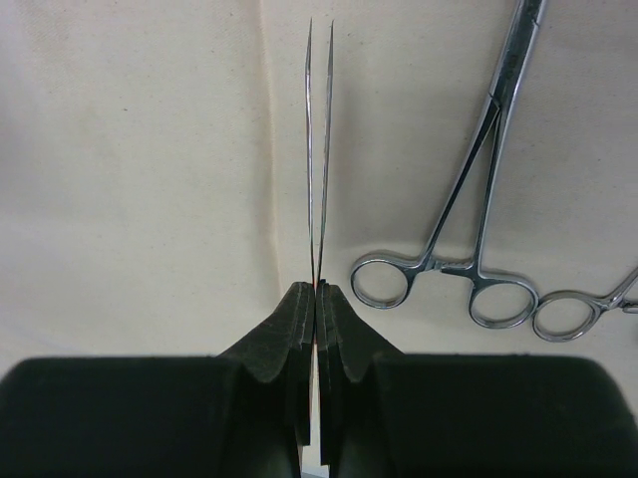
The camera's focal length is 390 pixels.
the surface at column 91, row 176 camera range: 17.7 cm
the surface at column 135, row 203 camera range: 18.1 cm
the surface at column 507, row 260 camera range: 15.4 cm
